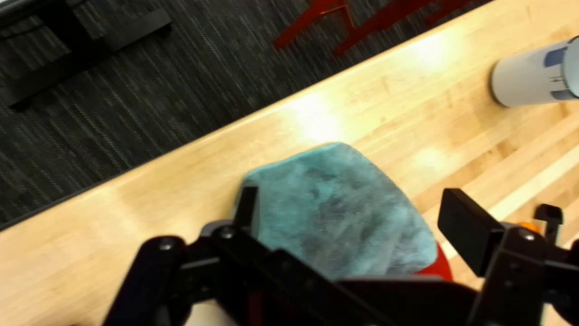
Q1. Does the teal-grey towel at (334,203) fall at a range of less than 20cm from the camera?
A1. Nope

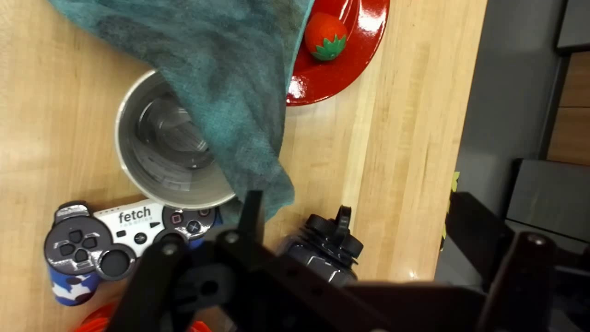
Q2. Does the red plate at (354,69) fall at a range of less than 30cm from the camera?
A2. Nope

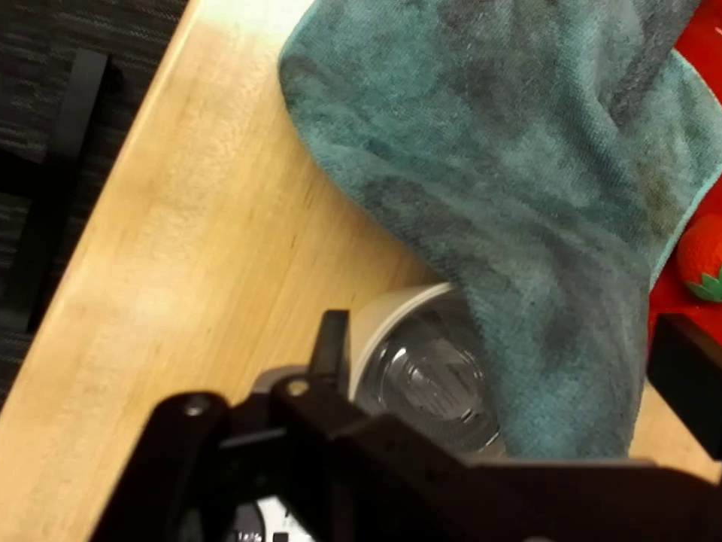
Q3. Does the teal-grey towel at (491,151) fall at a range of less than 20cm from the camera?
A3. Nope

